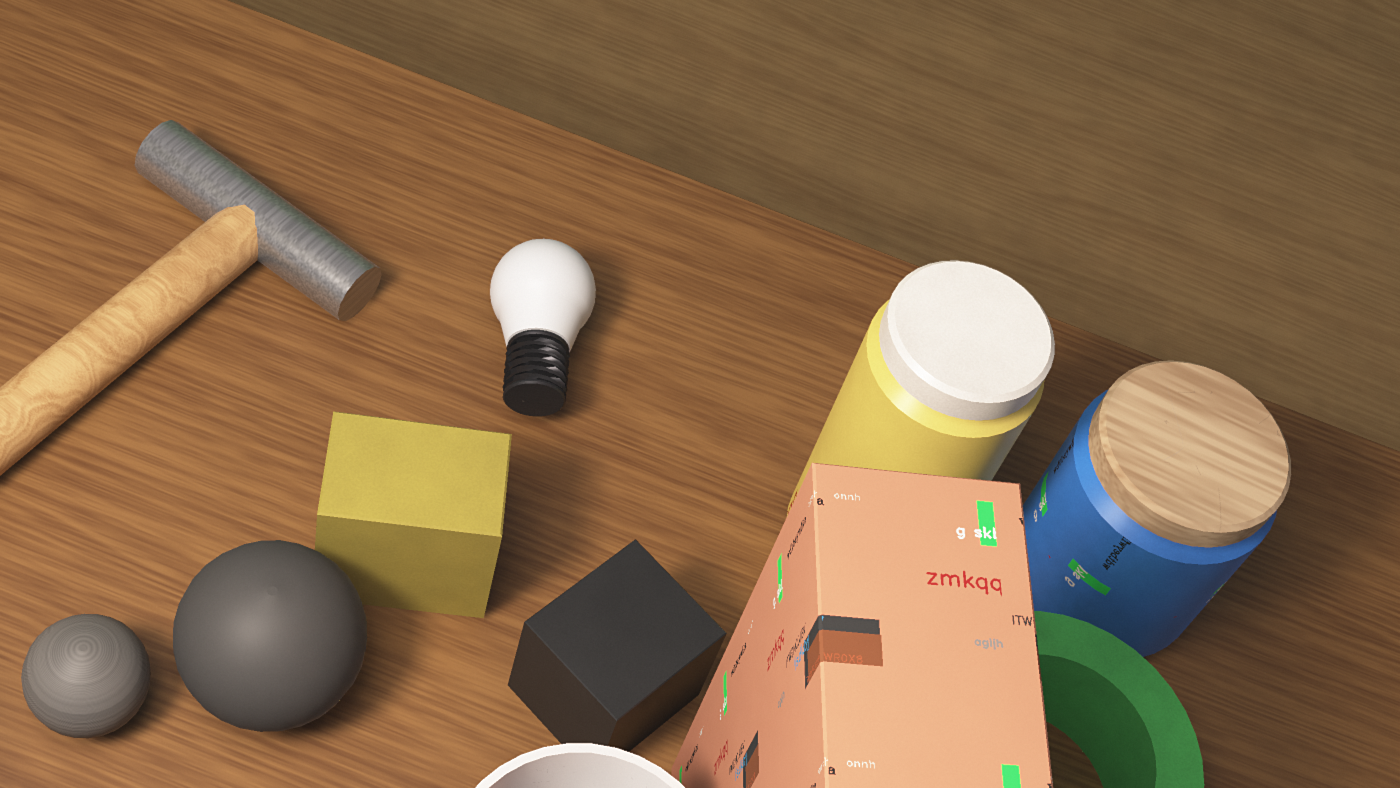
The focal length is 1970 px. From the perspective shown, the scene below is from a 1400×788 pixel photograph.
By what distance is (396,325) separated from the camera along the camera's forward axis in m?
0.815

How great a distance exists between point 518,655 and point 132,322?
203 mm

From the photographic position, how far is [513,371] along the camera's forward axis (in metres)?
0.780

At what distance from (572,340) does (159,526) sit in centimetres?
17.6

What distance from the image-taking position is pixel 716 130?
6.262 feet

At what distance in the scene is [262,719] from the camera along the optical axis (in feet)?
2.203

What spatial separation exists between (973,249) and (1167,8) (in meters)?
0.443

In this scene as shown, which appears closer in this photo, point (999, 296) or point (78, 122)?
point (999, 296)

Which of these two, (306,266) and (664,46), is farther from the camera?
(664,46)

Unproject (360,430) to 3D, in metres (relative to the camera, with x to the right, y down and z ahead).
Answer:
(-0.122, 0.013, 0.708)

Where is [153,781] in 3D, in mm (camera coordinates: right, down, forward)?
(-191, 135, 690)

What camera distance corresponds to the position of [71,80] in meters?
0.852

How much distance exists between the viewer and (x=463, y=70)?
6.195ft

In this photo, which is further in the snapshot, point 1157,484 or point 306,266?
point 306,266

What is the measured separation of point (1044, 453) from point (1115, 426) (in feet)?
0.395

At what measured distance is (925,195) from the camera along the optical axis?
191.5 cm

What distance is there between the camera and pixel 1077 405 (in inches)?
33.90
